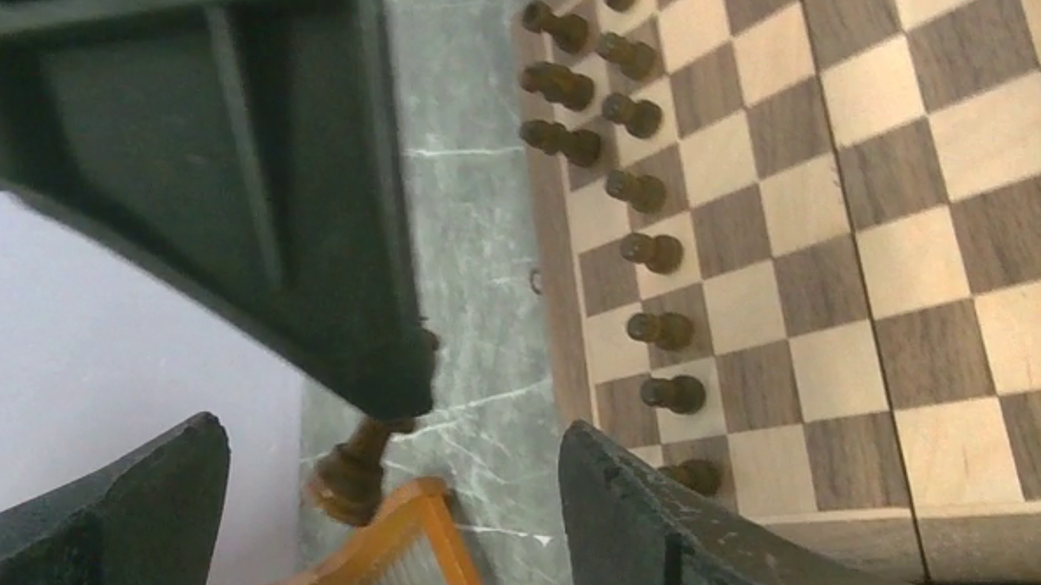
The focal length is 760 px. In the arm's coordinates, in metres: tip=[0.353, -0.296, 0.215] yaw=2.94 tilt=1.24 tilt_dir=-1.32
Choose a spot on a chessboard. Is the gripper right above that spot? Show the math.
Chessboard: pixel (912, 284)
Going straight down, the gripper lands at: (821, 440)
Gap right in the image ≈ 0.032 m
Gap up in the image ≈ 0.049 m
Image right, in the arm's axes = (cos(yaw), sin(yaw)) = (cos(2.94), sin(2.94)) = (-0.980, 0.200)
Image up, in the arm's axes = (-sin(yaw), cos(yaw)) = (-0.200, -0.980)
Move = gap right · image right + gap up · image up = 0.032 · (-0.980, 0.200) + 0.049 · (-0.200, -0.980) = (-0.041, -0.042) m
New position = tip + move = (0.353, -0.296) + (-0.041, -0.042) = (0.312, -0.338) m
Distance to move = √((-0.041)² + (-0.042)²) = 0.059 m
Lined up (within 0.02 m)? 0.059 ≥ 0.02, so no
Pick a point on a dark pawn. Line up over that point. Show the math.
Dark pawn: pixel (674, 394)
Going straight down, the gripper lands at: (821, 440)
Gap right in the image ≈ -0.048 m
Gap up in the image ≈ 0.017 m
Image right, in the arm's axes = (cos(yaw), sin(yaw)) = (cos(2.94), sin(2.94)) = (-0.980, 0.200)
Image up, in the arm's axes = (-sin(yaw), cos(yaw)) = (-0.200, -0.980)
Move = gap right · image right + gap up · image up = -0.048 · (-0.980, 0.200) + 0.017 · (-0.200, -0.980) = (0.044, -0.026) m
New position = tip + move = (0.353, -0.296) + (0.044, -0.026) = (0.397, -0.322) m
Distance to move = √(0.044² + (-0.026)²) = 0.051 m
Lined up already (within 0.02 m)? 0.051 ≥ 0.02, so no
